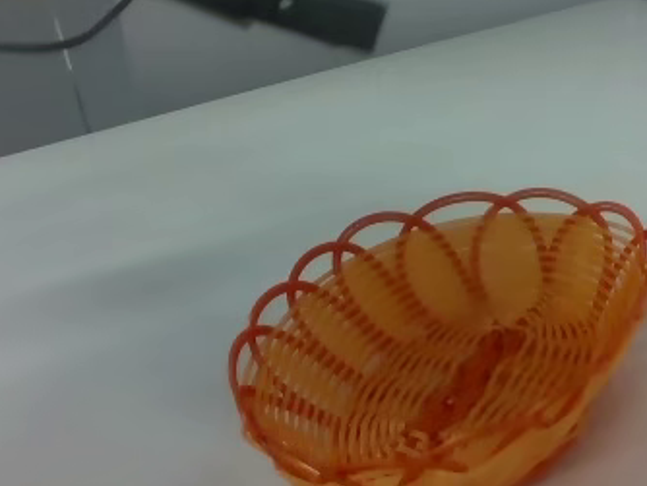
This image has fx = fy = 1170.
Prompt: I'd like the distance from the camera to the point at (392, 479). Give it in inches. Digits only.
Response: 13.5

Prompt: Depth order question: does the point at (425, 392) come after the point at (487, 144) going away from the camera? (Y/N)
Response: N.

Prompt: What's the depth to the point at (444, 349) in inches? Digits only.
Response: 17.8

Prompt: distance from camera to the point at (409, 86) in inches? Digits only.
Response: 30.9

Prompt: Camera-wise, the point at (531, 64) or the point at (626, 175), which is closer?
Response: point at (626, 175)

